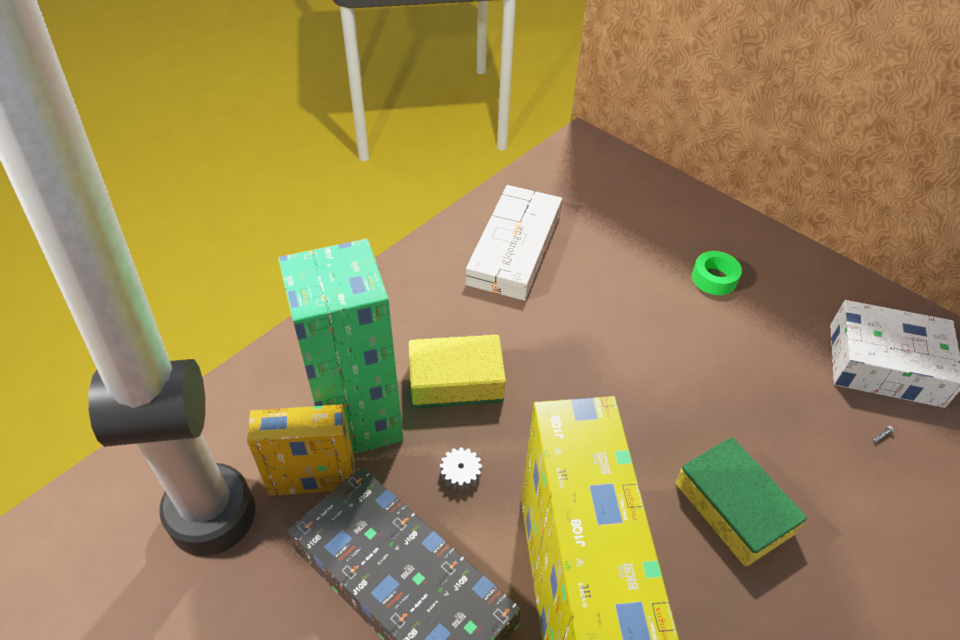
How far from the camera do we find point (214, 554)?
0.64 meters

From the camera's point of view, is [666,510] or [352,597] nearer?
[352,597]

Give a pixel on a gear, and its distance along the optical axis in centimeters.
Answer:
[461,469], 68.8 centimeters

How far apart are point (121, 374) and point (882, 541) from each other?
628 millimetres

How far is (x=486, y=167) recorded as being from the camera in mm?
2055

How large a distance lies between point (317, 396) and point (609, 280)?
1.250 feet

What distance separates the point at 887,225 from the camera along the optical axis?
2.746 feet

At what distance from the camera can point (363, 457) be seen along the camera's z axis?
2.329ft

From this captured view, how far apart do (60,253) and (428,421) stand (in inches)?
15.28

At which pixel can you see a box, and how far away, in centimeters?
(398, 568), 60.1 centimeters

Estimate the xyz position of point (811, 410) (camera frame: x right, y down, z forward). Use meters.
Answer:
(0.328, 0.089, 0.754)

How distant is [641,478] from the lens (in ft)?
2.30

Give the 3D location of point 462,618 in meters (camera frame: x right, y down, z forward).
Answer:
(-0.013, 0.226, 0.577)

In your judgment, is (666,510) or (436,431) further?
(436,431)

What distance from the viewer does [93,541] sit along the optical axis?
65.2 cm

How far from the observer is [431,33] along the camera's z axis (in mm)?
2495

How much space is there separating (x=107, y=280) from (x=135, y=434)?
0.403 feet

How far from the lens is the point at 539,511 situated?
0.57m

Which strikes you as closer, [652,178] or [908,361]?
[908,361]
